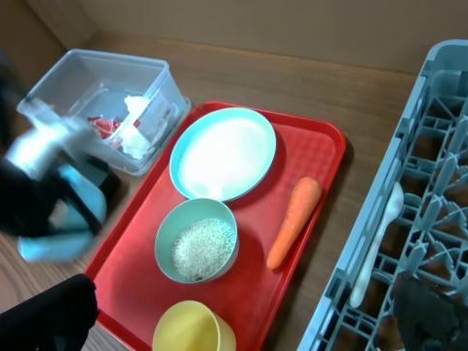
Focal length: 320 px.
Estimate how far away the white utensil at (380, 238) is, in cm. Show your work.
True size ≈ 14.7 cm
Edges: (354, 306), (401, 188)
Apparent size = sqrt((401 - 354)^2 + (306 - 188)^2) = 127 px
Depth = focal length * true size / apparent size = 320 * 14.7 / 127 = 37.0 cm
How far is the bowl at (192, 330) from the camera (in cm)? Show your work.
True size ≈ 7.5 cm
Edges: (157, 325), (227, 325)
Apparent size = 227 - 157 = 70 px
Depth = focal length * true size / apparent size = 320 * 7.5 / 70 = 34.3 cm
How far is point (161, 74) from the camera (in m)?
0.533
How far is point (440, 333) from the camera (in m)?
0.075
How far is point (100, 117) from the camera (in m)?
0.687
